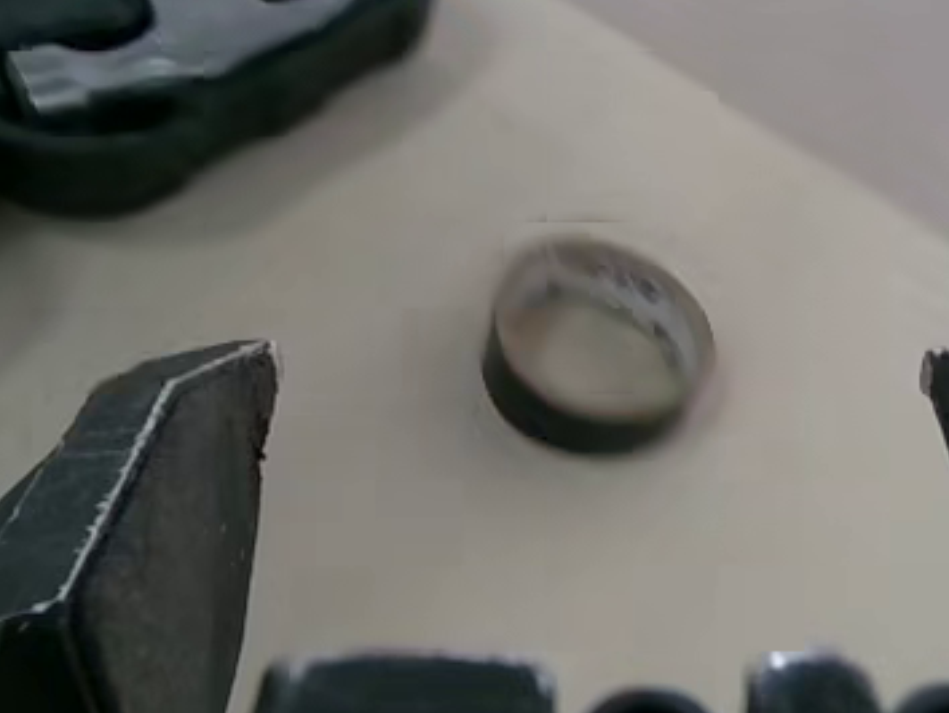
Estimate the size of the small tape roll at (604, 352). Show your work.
True size ≈ 4.8 cm
Edge pixels: (495, 316), (703, 385)
Apparent size = √((703 − 495)² + (385 − 316)²) = 219 px
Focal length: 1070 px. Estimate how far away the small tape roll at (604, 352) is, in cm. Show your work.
Distance = focal length × true size / apparent size = 1070 × 4.8 / 219 = 23.5 cm
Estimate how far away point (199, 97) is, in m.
0.244
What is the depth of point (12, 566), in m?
0.061
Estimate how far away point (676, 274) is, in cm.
27.1
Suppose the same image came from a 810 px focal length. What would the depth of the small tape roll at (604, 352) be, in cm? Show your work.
Distance = focal length × true size / apparent size = 810 × 4.8 / 219 = 17.8 cm
